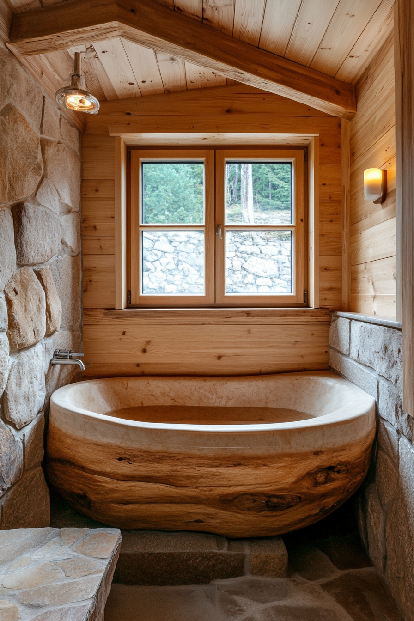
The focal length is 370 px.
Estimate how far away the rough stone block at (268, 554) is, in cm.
138.4
